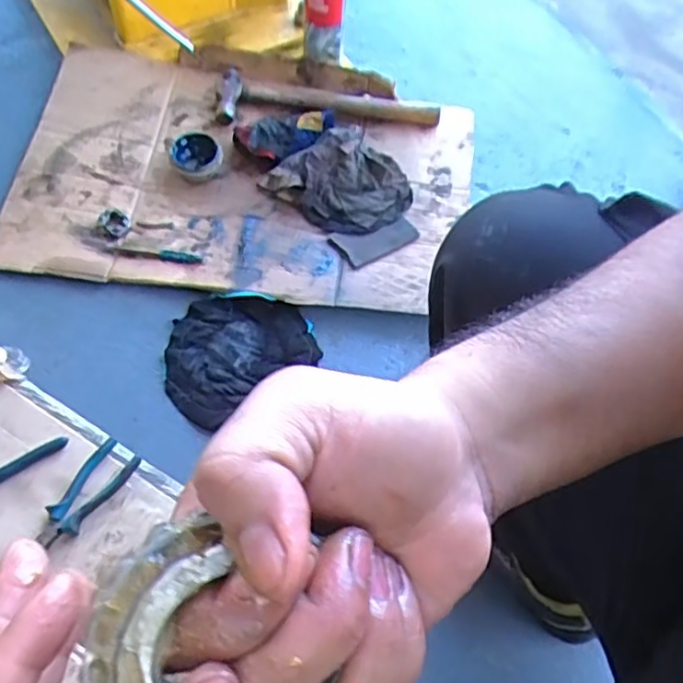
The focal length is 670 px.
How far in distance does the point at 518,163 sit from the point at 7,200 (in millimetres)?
779

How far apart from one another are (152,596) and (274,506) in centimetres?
3.9

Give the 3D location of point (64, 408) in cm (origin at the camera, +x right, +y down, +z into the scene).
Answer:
(-34.0, 8.2, 82.6)

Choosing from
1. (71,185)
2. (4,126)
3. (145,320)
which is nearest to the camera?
(145,320)

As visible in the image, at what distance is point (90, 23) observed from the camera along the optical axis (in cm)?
117.0

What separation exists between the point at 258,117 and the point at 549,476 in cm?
91.8

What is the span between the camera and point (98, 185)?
1.000 metres

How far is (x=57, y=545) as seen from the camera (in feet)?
2.392

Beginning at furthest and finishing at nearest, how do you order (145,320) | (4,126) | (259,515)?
(4,126) → (145,320) → (259,515)

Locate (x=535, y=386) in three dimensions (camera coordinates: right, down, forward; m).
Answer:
(0.068, 0.016, 0.238)

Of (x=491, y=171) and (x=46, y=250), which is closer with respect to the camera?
(x=46, y=250)

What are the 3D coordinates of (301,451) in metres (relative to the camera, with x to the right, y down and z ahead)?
(-0.010, 0.028, 0.174)

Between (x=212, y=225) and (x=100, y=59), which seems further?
(x=100, y=59)

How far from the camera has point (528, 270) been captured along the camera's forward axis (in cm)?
36.5

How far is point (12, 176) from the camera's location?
997mm

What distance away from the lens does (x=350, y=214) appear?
97.4cm

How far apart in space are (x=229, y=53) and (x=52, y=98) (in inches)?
11.33

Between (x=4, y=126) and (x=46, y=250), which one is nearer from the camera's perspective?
(x=46, y=250)

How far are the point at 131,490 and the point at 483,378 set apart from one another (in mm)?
599

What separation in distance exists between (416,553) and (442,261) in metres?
0.222

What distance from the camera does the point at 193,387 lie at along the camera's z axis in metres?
0.831

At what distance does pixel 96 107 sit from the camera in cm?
106.8

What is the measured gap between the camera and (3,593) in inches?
8.43
